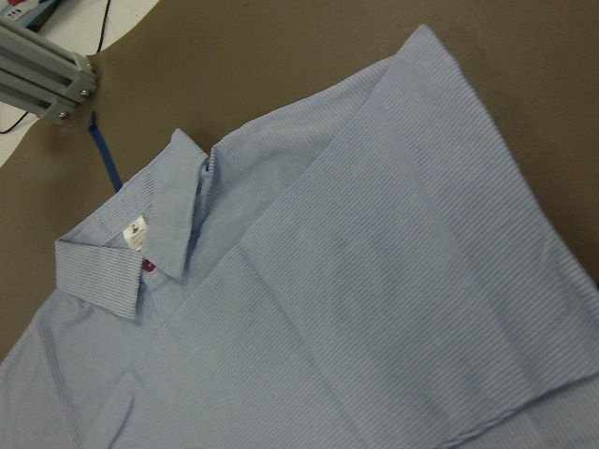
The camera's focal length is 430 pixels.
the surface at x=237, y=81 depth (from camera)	13.8 inches
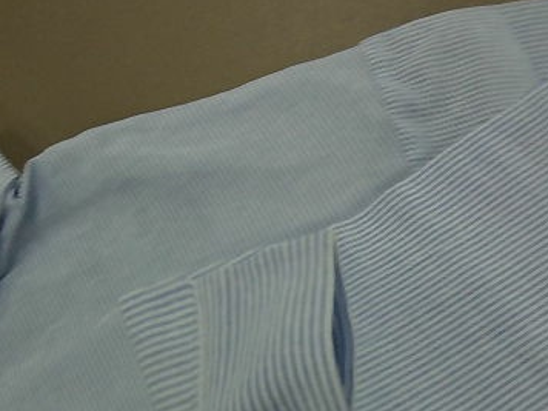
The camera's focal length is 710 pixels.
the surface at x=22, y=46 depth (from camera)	14.9 inches
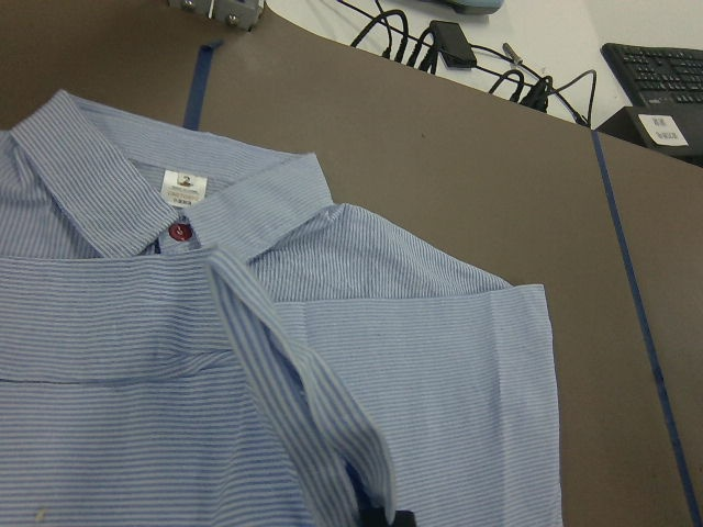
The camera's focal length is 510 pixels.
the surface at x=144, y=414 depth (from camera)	10.2 inches
